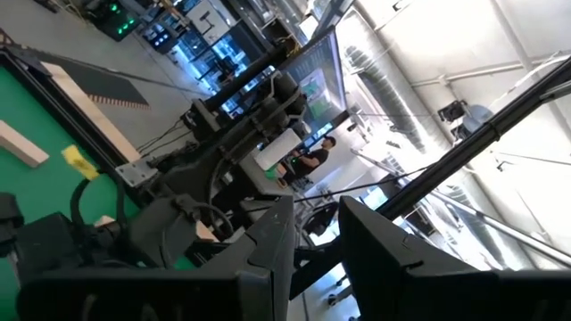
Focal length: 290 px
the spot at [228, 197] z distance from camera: 1.0 meters.
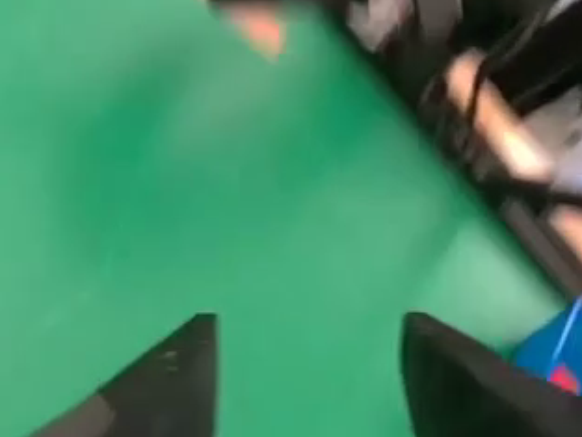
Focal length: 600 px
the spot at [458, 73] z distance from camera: 0.6 meters.
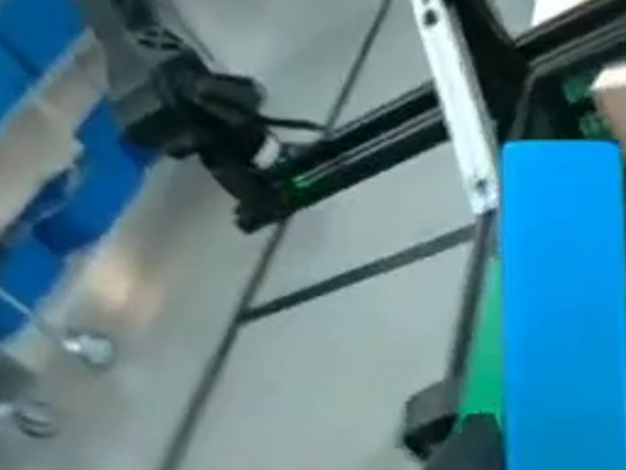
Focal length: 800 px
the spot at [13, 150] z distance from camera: 3.3 meters.
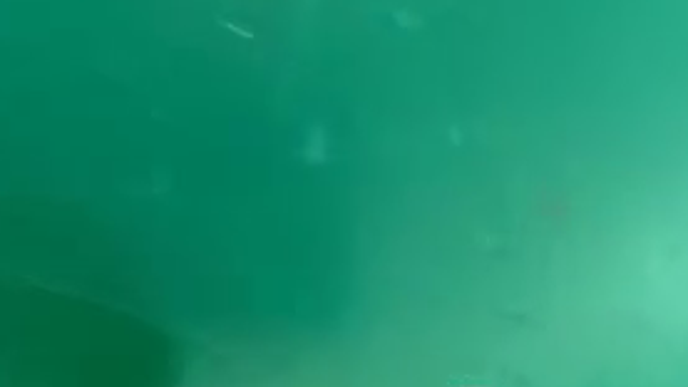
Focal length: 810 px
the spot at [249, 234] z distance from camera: 0.1 meters.
